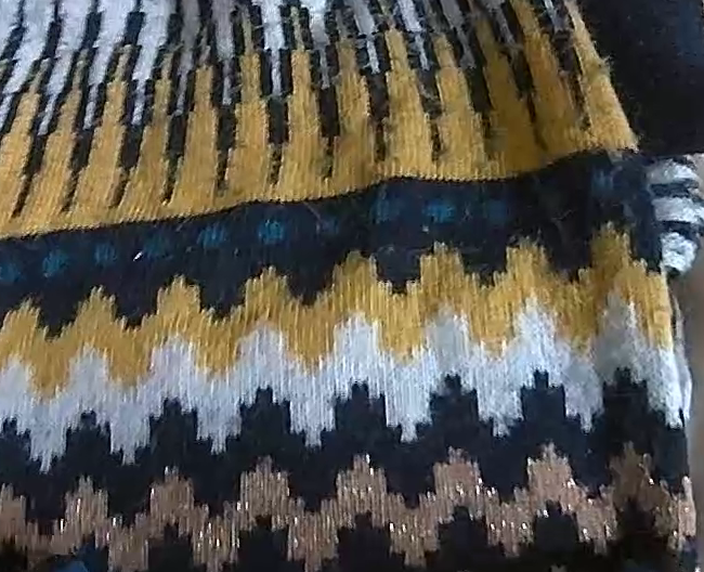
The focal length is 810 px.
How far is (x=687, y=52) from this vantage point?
159 millimetres

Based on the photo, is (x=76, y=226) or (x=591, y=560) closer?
(x=591, y=560)

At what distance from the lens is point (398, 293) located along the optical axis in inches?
5.91

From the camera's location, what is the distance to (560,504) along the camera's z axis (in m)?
0.133

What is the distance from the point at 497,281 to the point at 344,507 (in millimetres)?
50

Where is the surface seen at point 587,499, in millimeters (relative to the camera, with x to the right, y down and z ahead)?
(41, 37, 132)

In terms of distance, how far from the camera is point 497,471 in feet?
0.446

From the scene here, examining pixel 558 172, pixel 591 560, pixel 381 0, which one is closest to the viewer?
pixel 591 560

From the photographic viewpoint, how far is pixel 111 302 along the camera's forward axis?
15.8 cm

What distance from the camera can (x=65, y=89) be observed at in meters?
0.189

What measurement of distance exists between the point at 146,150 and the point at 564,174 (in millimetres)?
91

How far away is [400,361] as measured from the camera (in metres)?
0.145

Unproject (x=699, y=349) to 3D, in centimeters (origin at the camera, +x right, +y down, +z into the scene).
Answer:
(7.4, 1.2, 15.9)

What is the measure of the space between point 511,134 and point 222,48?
0.074 meters

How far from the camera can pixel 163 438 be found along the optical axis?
0.145 metres

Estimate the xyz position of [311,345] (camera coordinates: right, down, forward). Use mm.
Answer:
(-8, 11, 149)

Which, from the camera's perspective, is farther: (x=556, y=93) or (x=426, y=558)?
(x=556, y=93)

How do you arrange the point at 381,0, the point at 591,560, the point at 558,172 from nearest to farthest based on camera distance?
the point at 591,560 → the point at 558,172 → the point at 381,0

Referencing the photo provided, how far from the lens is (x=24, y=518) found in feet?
0.461

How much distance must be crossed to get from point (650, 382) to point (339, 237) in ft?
0.213

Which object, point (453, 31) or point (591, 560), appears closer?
point (591, 560)

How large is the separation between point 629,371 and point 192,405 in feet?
0.263
